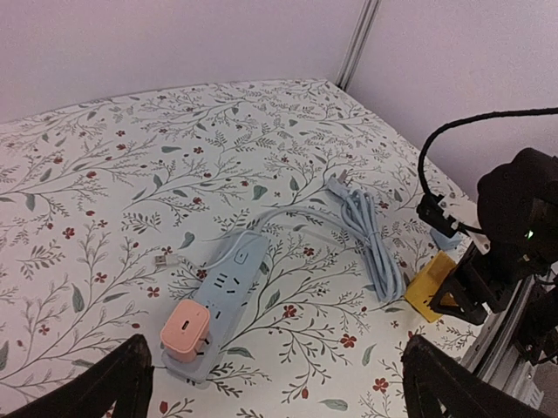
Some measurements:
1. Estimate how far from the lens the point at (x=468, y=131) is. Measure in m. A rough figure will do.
0.59 m
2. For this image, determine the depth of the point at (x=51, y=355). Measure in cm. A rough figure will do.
20 cm
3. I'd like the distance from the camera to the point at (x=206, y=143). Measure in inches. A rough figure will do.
19 in
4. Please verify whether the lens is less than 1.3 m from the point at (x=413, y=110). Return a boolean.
True
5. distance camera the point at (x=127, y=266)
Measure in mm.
296 mm
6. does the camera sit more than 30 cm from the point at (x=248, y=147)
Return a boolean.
True
